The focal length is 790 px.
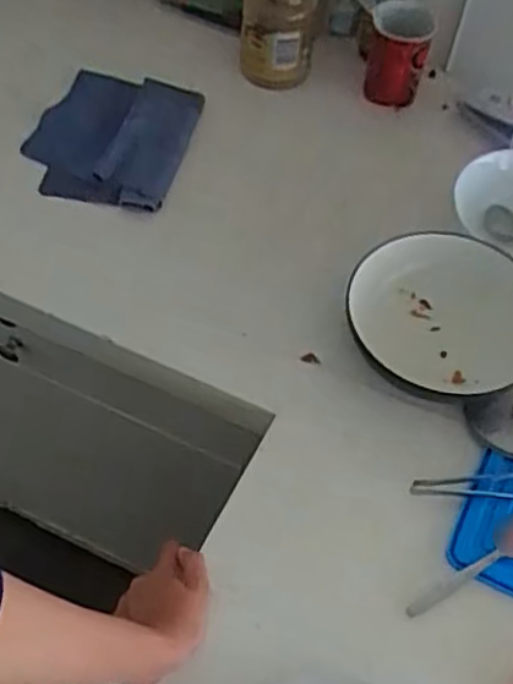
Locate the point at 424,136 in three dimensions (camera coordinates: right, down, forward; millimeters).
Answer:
(180, -214, 896)

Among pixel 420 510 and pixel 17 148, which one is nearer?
pixel 420 510

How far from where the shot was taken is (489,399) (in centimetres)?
67.7

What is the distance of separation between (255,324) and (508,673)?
1.179 ft

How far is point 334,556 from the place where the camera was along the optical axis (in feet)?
1.973

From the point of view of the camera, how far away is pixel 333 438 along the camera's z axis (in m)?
0.666

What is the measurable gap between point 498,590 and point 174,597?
0.251 meters

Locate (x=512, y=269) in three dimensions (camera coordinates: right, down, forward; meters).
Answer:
(0.225, -0.060, 0.716)

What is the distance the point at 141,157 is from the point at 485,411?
1.372ft

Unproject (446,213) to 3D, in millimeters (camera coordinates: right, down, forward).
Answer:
(190, -123, 822)

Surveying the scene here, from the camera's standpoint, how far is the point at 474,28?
1.086 meters

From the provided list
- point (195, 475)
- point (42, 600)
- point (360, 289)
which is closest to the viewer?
point (42, 600)

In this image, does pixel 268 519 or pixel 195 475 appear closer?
pixel 268 519

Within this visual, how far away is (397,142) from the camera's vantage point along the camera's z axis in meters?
0.912

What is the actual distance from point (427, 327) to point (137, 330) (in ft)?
0.862

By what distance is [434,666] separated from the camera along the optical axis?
21.52 inches

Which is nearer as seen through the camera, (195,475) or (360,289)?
(360,289)

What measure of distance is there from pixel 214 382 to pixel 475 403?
22.5cm

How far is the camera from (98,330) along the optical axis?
71.6cm

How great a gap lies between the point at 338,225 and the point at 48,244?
29.6 cm

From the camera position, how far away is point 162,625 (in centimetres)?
52.7

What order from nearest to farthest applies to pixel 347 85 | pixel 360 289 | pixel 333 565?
pixel 333 565 → pixel 360 289 → pixel 347 85

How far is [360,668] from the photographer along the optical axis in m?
0.546
